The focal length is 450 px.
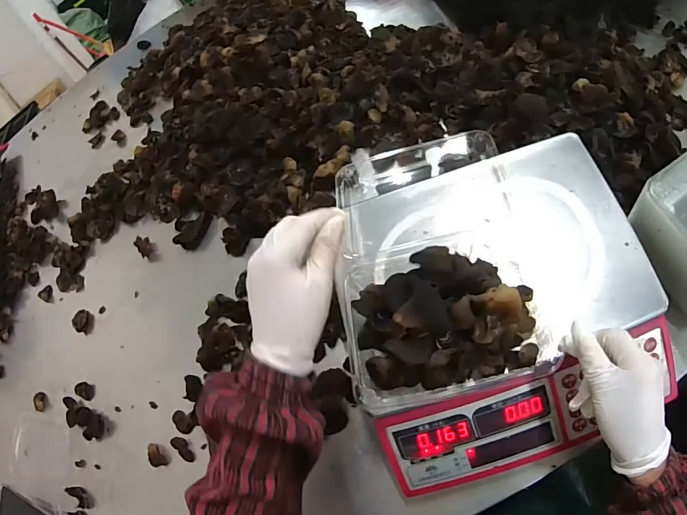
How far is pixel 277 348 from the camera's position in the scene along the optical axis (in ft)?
1.037

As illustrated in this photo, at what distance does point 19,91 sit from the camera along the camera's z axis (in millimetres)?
2078

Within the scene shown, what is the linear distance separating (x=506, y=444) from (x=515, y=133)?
0.374 m

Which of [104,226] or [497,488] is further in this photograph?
[104,226]

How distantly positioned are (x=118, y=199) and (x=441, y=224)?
0.627 meters

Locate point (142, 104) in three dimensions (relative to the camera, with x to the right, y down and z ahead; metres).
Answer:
(-0.445, -0.319, 0.858)

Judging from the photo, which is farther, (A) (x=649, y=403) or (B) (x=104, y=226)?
(B) (x=104, y=226)

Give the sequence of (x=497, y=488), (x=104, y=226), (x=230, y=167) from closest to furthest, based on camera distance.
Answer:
(x=497, y=488) < (x=230, y=167) < (x=104, y=226)

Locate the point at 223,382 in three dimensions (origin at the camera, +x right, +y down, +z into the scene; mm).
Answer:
(-92, 96, 322)

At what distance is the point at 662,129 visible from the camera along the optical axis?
46.7 centimetres

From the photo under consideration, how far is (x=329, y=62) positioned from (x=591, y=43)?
42.5 centimetres

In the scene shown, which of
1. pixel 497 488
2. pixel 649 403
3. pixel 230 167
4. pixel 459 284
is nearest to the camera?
pixel 649 403

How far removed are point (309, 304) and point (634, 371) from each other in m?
0.243

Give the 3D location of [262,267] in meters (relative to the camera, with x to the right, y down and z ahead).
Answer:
(-0.059, 0.007, 0.321)

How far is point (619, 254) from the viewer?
364mm

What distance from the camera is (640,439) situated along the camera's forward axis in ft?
0.802

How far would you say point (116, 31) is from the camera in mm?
2774

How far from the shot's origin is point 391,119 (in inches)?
24.31

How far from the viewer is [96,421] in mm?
576

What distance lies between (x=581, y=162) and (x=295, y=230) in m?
0.309

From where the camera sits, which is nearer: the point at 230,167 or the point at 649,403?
the point at 649,403

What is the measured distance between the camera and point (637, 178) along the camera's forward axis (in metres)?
0.461

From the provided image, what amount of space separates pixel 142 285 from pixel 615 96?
77.0 cm
